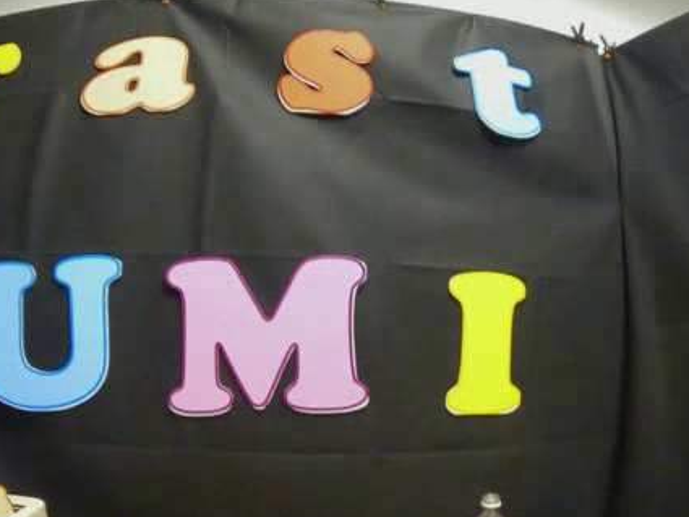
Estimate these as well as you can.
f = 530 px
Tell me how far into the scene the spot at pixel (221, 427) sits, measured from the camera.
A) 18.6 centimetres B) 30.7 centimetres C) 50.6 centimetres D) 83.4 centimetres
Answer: D)
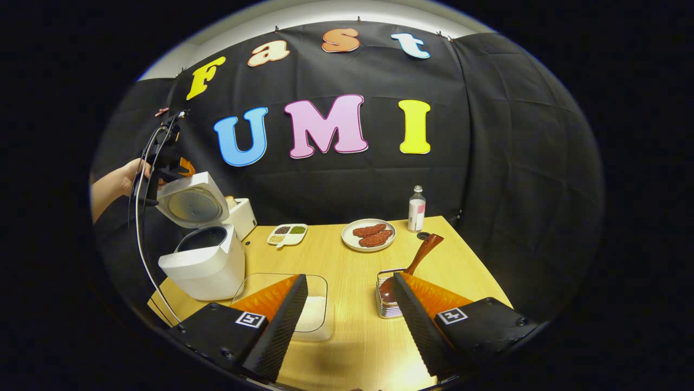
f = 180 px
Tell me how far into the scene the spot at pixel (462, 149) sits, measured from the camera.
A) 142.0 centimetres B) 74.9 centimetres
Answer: B)
